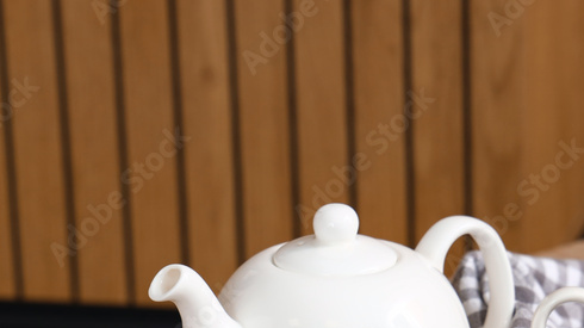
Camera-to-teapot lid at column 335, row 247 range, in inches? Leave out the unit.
31.3
